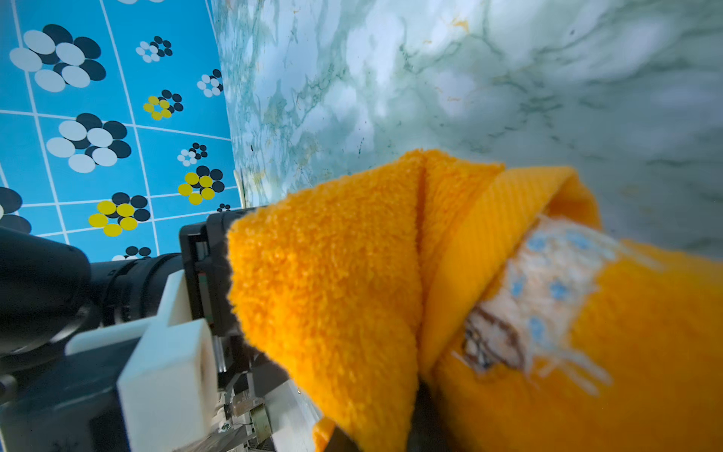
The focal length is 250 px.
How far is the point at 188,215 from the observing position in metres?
0.627

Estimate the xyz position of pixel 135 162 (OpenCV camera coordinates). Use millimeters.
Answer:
(-528, -121, 551)

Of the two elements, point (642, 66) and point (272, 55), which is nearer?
point (642, 66)

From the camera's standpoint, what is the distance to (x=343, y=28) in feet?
0.570

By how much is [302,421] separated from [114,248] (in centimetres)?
55.7

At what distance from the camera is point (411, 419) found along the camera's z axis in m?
0.062

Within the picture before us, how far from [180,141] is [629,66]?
2.461 ft

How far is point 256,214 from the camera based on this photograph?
0.203 ft

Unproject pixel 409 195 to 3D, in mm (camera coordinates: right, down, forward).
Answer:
(9, -6, 66)

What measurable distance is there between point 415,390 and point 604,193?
0.264ft

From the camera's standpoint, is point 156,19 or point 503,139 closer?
point 503,139

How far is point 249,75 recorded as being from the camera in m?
0.368

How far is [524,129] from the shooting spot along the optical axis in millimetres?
95

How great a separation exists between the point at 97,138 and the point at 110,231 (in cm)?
18.3

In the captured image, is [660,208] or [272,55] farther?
[272,55]

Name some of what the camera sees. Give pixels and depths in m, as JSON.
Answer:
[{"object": "towel", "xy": [332, 293], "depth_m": 0.057}]

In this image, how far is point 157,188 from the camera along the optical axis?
1.909 ft

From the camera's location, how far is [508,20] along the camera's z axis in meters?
0.094
